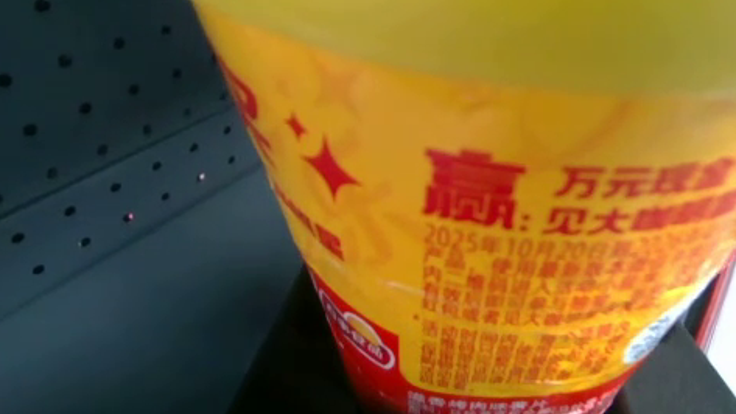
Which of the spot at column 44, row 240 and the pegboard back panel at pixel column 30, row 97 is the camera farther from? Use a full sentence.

Comparing the spot at column 44, row 240 with the pegboard back panel at pixel column 30, row 97, the object at greater depth is the spot at column 44, row 240.

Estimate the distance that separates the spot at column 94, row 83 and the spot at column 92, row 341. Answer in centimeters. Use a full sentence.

Going straight from the spot at column 94, row 83 to the spot at column 92, row 341 covers 13.5 cm.

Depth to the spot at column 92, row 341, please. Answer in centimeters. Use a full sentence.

The picture puts the spot at column 92, row 341 at a depth of 28.4 cm.

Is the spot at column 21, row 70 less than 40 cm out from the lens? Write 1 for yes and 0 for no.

1

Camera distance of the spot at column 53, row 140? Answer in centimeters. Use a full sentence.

From the lens, the spot at column 53, row 140 is about 25.8 cm away.

